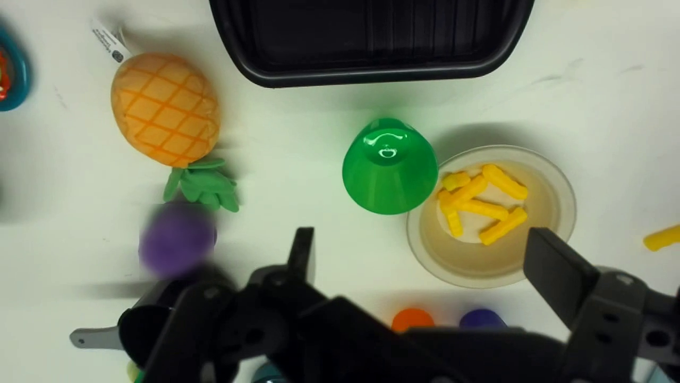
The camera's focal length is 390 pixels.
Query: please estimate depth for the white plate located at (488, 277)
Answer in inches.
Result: About 16.5 in.
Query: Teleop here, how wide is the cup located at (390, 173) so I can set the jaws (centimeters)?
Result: About 7.8 cm.
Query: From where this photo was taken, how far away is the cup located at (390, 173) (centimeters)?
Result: About 33.4 cm.
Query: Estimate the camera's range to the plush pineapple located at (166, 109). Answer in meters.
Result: About 0.317 m.
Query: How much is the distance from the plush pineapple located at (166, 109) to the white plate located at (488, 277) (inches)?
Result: About 13.9 in.
